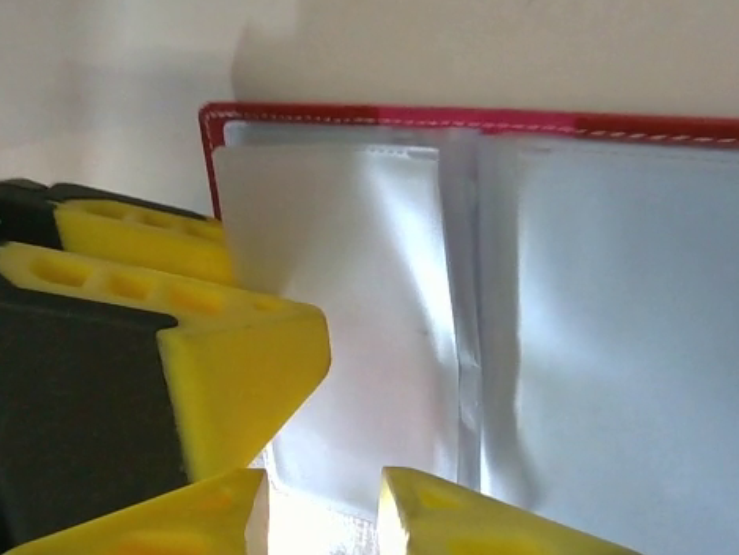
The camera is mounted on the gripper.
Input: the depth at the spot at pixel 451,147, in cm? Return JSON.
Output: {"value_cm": 11.8}
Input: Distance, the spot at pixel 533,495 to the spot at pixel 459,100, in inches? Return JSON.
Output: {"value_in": 3.2}
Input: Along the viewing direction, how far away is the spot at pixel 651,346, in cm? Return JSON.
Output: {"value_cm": 10.4}
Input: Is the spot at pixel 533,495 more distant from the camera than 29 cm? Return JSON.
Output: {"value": false}
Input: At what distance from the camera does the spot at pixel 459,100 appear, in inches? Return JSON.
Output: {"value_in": 4.7}
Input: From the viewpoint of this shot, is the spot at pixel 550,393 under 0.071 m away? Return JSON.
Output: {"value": false}
